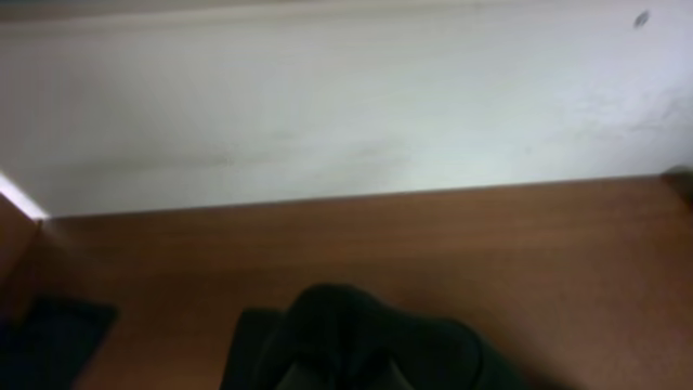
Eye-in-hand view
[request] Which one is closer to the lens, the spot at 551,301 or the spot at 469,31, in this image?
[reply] spot at 469,31
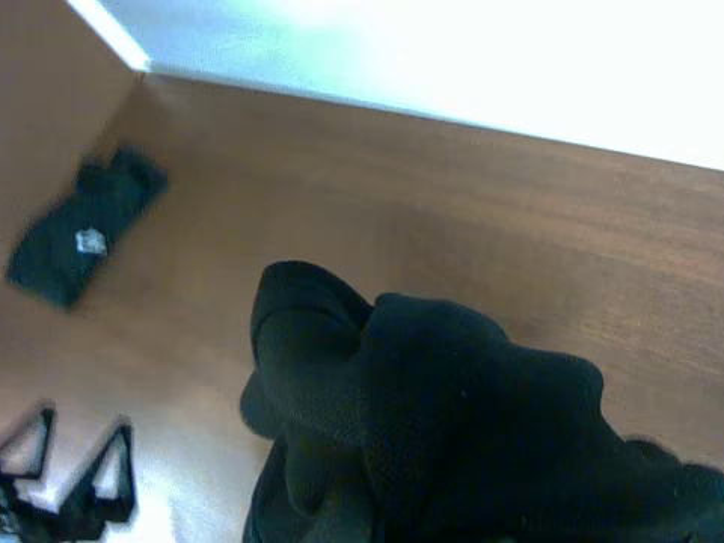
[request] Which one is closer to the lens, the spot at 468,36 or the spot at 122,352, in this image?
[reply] spot at 468,36
